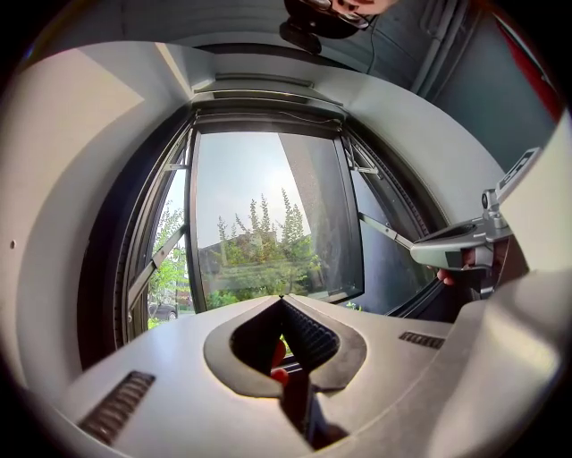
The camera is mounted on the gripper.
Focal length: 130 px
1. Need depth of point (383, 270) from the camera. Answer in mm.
~476mm
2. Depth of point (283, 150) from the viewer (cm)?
~53.3cm
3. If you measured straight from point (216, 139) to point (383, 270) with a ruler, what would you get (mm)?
~881mm
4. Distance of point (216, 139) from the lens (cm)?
~46.0cm
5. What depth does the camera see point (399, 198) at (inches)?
~13.3in
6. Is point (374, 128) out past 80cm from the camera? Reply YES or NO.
NO
